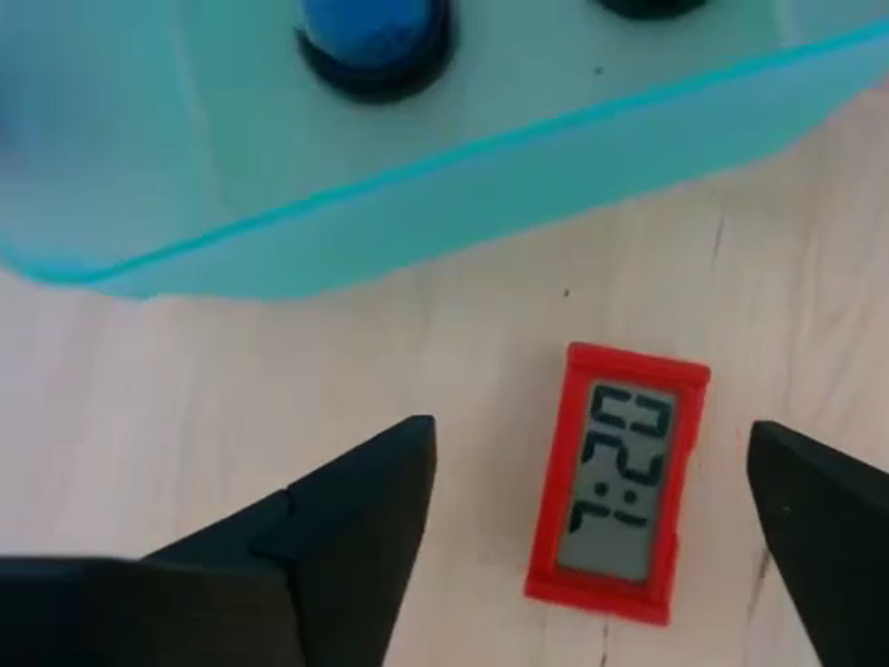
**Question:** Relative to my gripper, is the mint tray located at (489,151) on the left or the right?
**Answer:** left

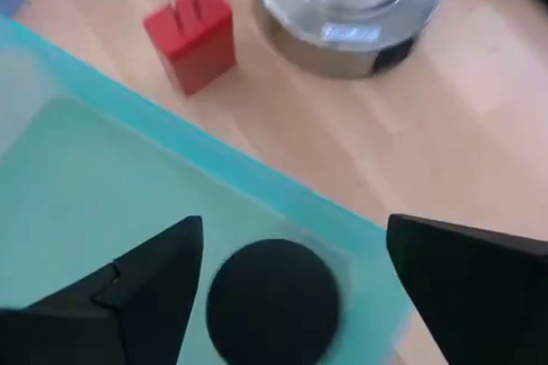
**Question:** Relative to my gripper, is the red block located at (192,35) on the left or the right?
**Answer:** left

